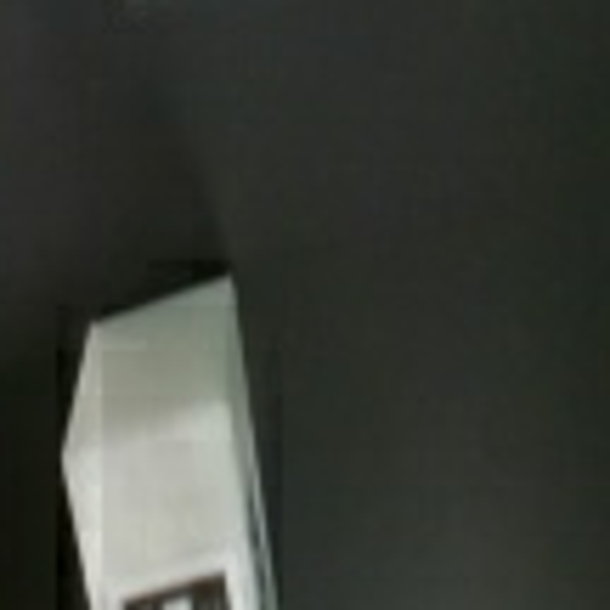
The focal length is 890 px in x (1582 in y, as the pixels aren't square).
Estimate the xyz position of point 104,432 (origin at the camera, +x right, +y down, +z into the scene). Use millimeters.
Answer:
(-35, 13, 155)

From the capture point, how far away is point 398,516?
0.658 feet

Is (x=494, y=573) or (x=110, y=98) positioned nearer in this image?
(x=110, y=98)

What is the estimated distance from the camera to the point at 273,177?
179mm

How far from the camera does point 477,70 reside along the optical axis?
17.9 cm

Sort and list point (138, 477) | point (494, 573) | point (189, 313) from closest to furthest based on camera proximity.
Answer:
1. point (138, 477)
2. point (189, 313)
3. point (494, 573)

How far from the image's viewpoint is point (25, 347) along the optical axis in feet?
0.588

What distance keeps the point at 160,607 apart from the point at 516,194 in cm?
8.5

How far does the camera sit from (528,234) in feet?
0.621

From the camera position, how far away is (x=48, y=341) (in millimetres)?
180

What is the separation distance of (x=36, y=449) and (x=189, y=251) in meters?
0.041

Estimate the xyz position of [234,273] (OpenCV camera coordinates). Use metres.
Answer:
(-0.014, -0.004, 0.182)

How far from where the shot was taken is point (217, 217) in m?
0.179

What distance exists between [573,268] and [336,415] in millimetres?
51

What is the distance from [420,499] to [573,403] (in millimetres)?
34

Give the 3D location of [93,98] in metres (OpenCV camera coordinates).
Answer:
(-0.041, -0.023, 0.169)

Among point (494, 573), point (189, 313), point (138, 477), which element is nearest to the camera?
point (138, 477)

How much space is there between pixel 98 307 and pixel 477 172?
78 millimetres

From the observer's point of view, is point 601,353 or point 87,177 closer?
point 87,177

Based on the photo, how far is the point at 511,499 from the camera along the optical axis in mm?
203

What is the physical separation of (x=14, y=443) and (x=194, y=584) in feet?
0.164

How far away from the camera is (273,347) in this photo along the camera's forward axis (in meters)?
0.187
